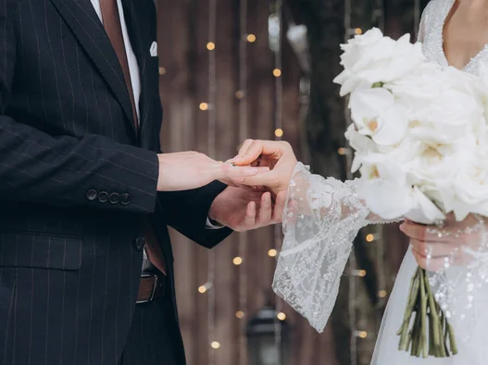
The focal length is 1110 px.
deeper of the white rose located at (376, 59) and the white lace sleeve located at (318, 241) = the white lace sleeve
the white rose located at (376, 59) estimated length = 12 cm
